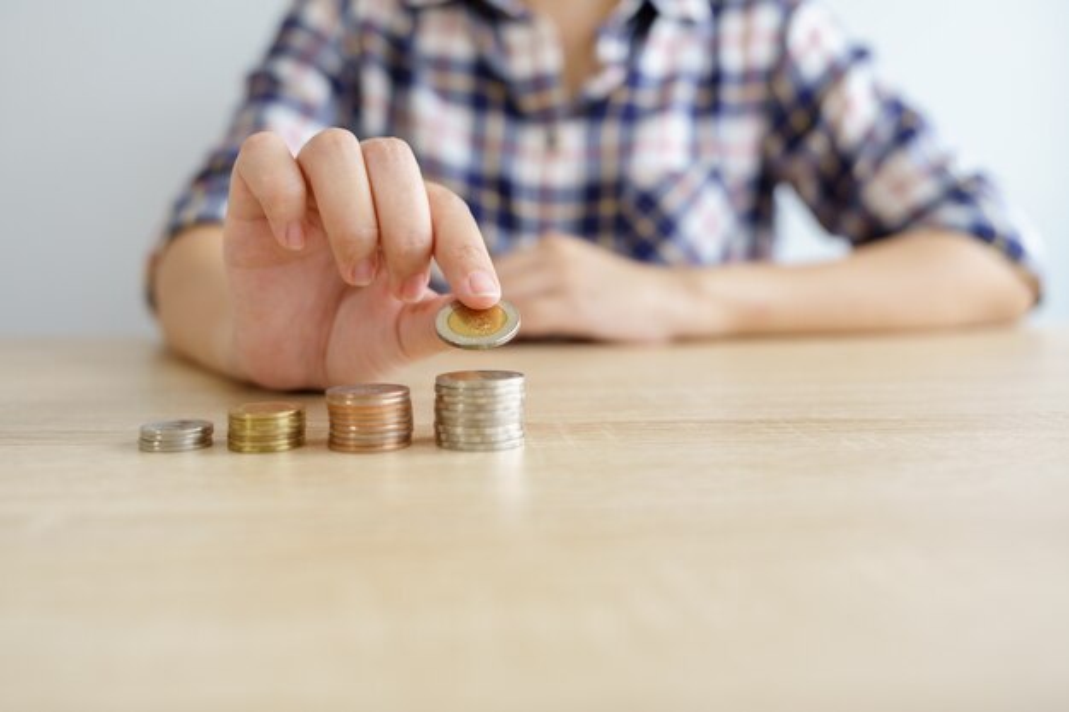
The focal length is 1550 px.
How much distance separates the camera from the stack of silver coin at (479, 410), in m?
It's 0.460 m away.

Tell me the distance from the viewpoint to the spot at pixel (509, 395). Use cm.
46.4 cm or so.

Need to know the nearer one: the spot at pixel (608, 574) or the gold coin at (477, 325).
The spot at pixel (608, 574).

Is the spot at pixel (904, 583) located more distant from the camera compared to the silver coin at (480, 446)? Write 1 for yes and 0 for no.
0

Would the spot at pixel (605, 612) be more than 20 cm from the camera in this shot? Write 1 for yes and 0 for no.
1

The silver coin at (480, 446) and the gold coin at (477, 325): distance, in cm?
Close to 4.4 cm.

